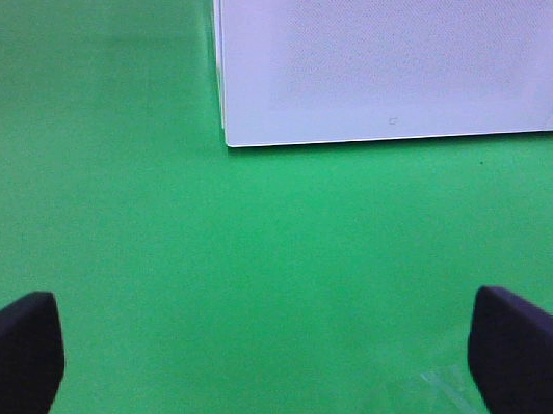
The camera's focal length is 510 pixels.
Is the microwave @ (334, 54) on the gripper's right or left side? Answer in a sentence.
To line up with the microwave @ (334, 54), the gripper must shift right.
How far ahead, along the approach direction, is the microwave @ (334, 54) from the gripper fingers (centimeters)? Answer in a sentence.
Projected onto the approach axis, the distance from the fingertips to the microwave @ (334, 54) comes to 35.2 centimeters.
